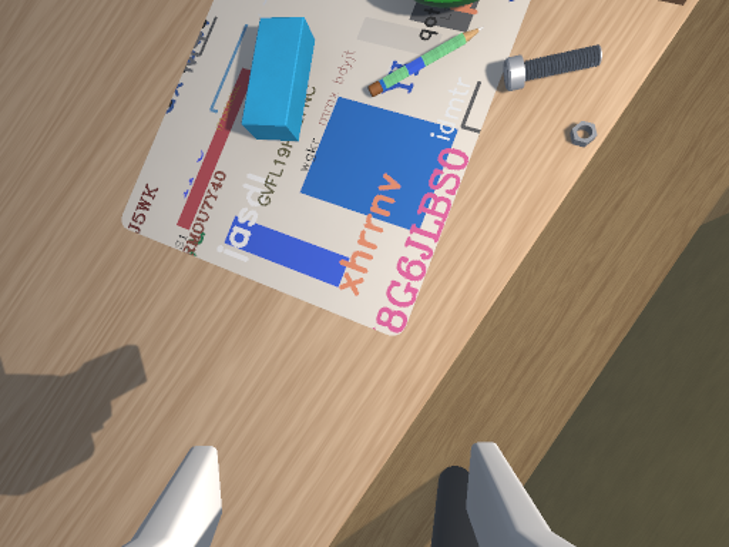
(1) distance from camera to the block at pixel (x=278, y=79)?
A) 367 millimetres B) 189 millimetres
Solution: A)
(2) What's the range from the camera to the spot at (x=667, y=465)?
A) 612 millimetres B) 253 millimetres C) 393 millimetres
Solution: A)
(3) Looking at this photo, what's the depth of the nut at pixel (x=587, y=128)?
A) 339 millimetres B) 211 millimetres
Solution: A)
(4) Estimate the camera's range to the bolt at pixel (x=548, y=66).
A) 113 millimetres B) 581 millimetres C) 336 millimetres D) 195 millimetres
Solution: C)
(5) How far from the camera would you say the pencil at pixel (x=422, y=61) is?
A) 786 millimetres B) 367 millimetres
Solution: B)
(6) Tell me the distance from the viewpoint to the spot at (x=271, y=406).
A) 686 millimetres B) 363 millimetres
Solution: B)
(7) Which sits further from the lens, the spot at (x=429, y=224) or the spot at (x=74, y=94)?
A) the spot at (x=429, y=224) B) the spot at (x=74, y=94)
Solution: B)
